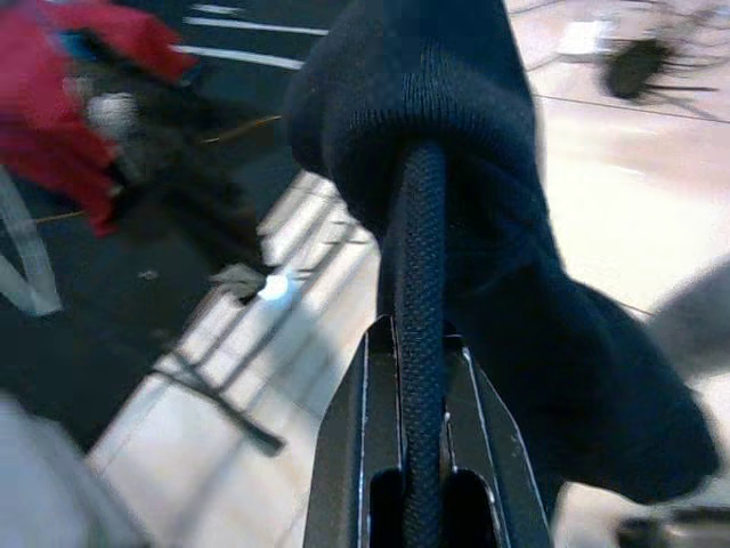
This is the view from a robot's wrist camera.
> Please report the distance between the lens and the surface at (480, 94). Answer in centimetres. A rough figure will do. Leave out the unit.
9
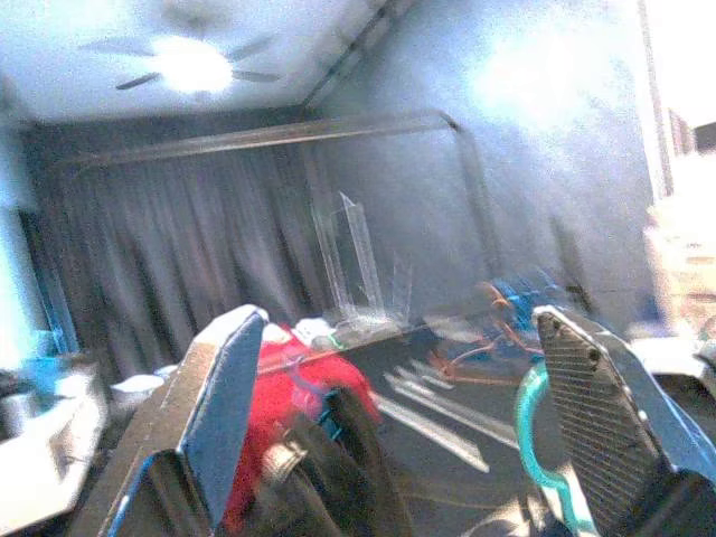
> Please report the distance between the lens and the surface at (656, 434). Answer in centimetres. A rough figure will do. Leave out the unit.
7
